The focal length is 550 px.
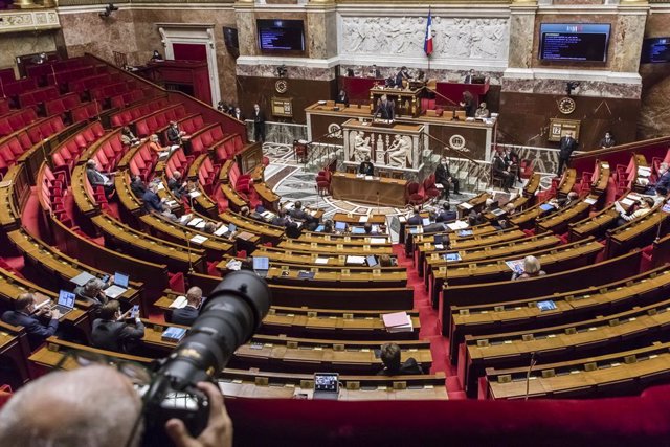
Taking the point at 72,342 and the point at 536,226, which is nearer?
the point at 72,342

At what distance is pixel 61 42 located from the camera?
15414 millimetres

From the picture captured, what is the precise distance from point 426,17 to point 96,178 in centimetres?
949

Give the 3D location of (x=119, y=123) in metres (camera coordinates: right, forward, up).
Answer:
(-4.99, 12.78, 2.33)

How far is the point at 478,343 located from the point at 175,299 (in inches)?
117

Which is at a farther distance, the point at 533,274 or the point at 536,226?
the point at 536,226

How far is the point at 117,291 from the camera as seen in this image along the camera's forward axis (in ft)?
18.2

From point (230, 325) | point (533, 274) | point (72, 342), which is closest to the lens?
point (230, 325)

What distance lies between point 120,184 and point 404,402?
28.1ft

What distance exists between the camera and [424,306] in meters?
6.48

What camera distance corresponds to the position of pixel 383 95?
13016mm

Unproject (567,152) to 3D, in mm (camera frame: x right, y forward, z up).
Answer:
(5356, 12672, 1637)

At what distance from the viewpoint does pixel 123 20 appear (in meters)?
17.3

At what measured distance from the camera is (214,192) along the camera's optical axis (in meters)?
11.2

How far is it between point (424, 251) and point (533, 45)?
26.8ft

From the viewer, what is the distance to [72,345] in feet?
14.6

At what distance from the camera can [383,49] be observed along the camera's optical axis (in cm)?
1524

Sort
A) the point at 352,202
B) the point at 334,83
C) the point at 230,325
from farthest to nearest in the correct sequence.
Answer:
the point at 334,83
the point at 352,202
the point at 230,325

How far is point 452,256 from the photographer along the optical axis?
679 cm

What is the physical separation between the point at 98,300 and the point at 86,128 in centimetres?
735

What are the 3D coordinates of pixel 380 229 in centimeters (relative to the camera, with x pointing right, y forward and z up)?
(73, 889, -10)

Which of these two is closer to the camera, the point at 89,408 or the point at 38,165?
the point at 89,408

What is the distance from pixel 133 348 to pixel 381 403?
3.83m
